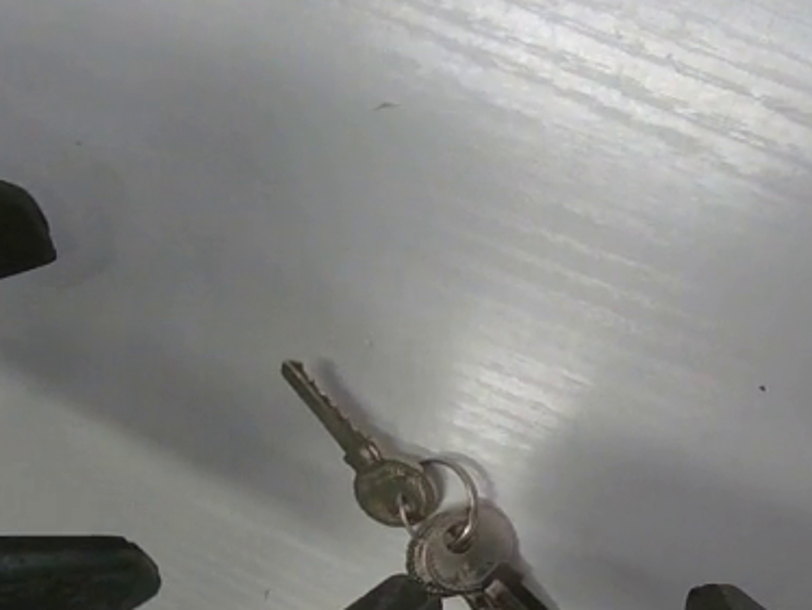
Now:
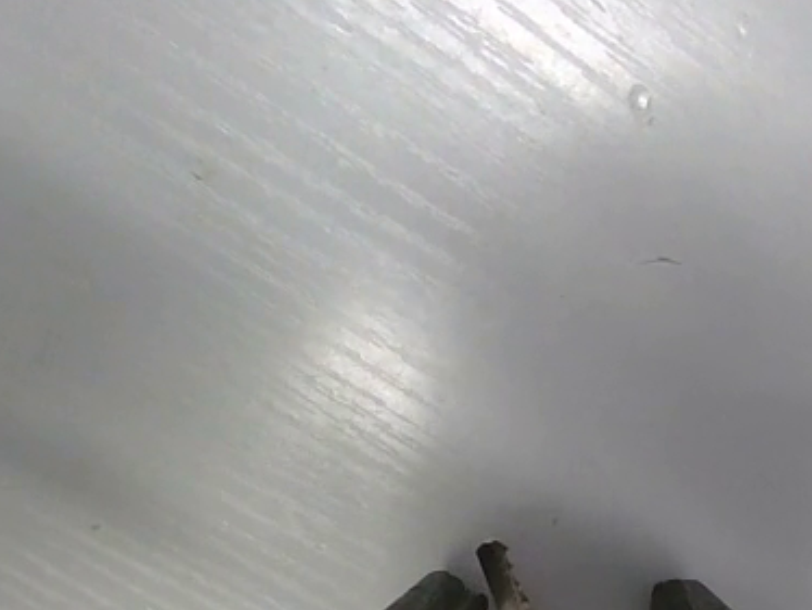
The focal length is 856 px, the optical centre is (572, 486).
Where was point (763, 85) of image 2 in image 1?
out of view
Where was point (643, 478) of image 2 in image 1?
[422, 288]
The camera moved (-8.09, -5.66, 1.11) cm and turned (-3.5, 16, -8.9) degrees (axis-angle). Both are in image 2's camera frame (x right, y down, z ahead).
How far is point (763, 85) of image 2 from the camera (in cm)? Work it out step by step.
In image 1: out of view, so can't triangulate
Depth by eye ≈ 12.4 cm
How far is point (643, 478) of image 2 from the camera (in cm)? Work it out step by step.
In image 1: (422, 288)
Lens distortion: small
With the camera's turn undone = (422, 288) rotated by (3.5, -16, 8.9) degrees = (193, 168)
Shift in x = 193 − 643 = -450 px
Pixels from centre = 193 − 572 = -379 px
Depth = (focal length × move right − pixels from centre × move ahead) / shift = (856 × (-8.09) − (-379) × 1.11) / (-450) = (-6925.04 − (-420.69)) / (-450) = -6504.35 / (-450) = 14.5 cm
